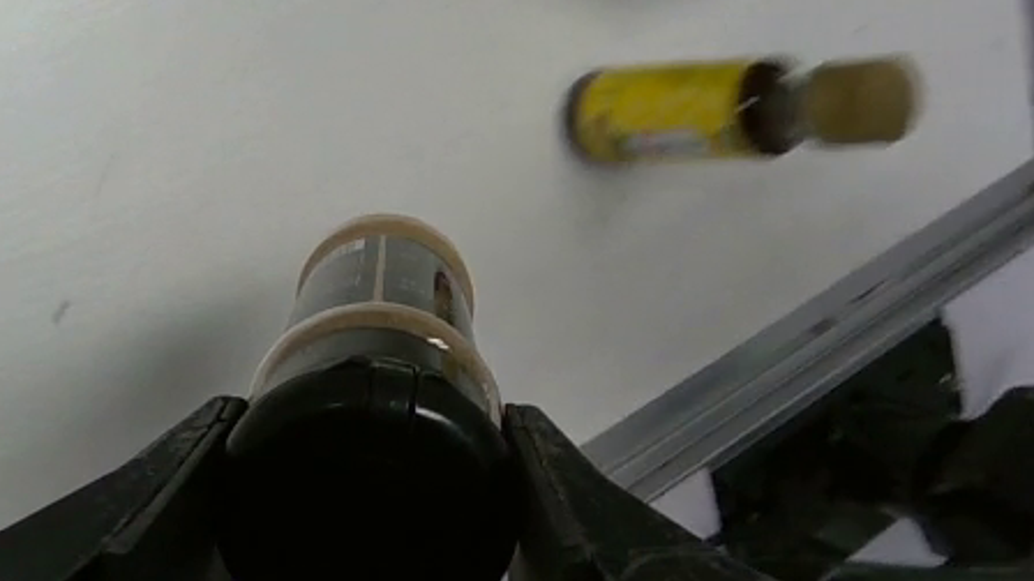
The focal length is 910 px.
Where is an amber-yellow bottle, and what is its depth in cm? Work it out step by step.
Position in the image: (739, 107)
Opposite edges: (740, 61), (743, 156)
Apparent span = sqrt((743 - 740)^2 + (156 - 61)^2) = 95 px
Actual span ≈ 3.4 cm
Distance = focal length * actual span / apparent span = 910 * 3.4 / 95 = 32.6 cm
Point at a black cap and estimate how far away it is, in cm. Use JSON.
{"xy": [370, 515], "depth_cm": 11.6}
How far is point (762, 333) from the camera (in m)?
0.49
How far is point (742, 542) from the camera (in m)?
0.50
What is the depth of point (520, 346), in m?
0.42
